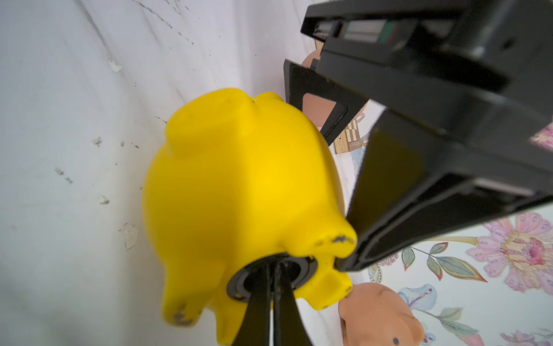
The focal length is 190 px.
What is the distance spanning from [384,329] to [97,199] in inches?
14.06

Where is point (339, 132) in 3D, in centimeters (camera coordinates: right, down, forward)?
(5.5, -2.5, 15.3)

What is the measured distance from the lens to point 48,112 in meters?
0.091

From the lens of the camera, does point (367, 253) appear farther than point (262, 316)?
Yes

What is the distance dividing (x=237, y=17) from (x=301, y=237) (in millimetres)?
238

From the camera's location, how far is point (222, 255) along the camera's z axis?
0.073m

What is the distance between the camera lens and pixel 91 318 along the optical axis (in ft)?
0.305

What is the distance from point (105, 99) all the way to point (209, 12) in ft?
0.426

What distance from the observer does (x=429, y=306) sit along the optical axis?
0.481 meters

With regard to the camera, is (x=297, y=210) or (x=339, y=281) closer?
(x=297, y=210)

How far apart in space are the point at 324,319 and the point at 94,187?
12.28 inches

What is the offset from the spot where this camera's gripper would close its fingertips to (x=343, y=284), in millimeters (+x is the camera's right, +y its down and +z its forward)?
(37, 6, 4)

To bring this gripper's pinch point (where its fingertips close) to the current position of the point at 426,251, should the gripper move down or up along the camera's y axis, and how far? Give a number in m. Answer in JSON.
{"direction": "down", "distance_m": 0.148}

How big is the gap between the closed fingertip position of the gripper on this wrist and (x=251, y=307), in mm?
29

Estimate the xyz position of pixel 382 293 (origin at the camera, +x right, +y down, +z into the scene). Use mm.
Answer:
(176, 187, 303)

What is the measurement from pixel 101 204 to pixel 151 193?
4.7 centimetres

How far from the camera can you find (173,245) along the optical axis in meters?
0.074

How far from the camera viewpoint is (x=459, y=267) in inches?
17.69

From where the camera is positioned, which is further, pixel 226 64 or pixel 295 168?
pixel 226 64

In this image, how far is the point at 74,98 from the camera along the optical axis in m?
0.099

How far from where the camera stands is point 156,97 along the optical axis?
0.435 ft

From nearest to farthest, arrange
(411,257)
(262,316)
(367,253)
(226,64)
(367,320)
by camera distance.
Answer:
(262,316)
(367,253)
(226,64)
(367,320)
(411,257)

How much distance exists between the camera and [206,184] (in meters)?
0.072

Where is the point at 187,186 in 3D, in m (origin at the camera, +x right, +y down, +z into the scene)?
(-0.031, 0.007, 0.073)

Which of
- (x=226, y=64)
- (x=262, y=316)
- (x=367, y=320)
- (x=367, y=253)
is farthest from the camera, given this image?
(x=367, y=320)

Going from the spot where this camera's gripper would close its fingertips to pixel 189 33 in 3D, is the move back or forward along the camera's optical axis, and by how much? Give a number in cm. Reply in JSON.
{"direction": "forward", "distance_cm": 6.7}
